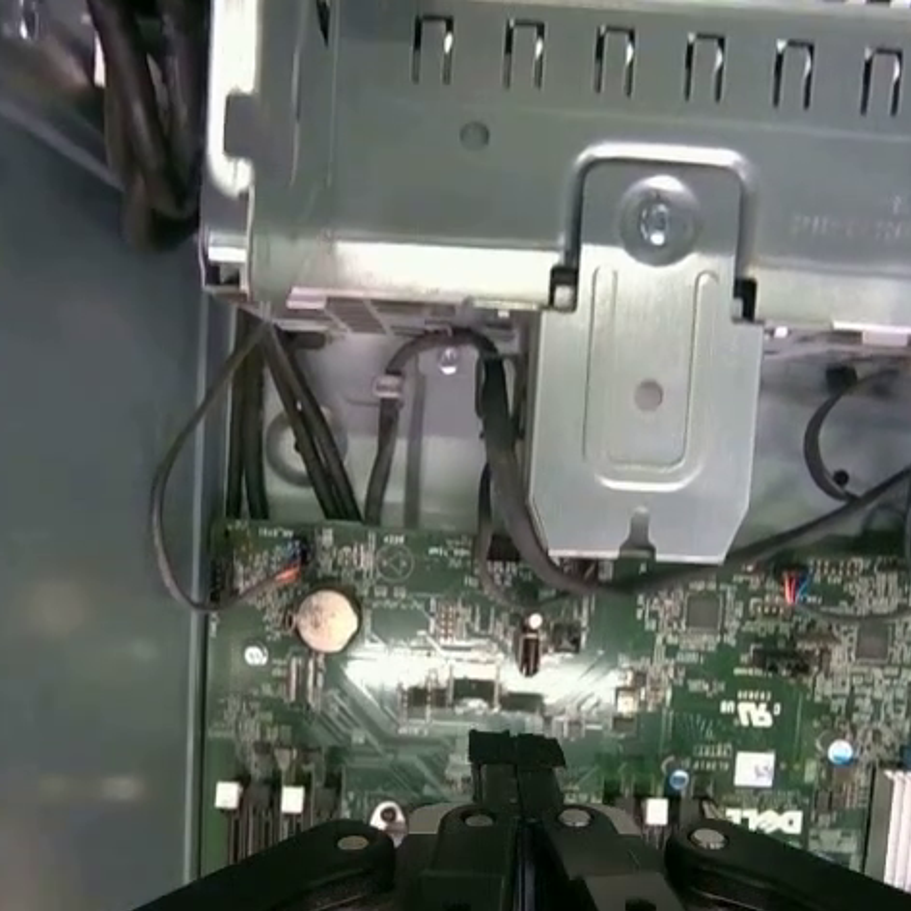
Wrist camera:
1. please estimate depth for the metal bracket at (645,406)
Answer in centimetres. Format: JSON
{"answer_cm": 16.5}
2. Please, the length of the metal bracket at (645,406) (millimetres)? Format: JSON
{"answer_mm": 84}
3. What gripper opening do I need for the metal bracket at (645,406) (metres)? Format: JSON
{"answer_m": 0.049}
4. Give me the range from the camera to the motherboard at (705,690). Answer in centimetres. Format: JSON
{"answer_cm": 25.6}
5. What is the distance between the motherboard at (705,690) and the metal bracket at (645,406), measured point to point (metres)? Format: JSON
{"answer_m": 0.133}
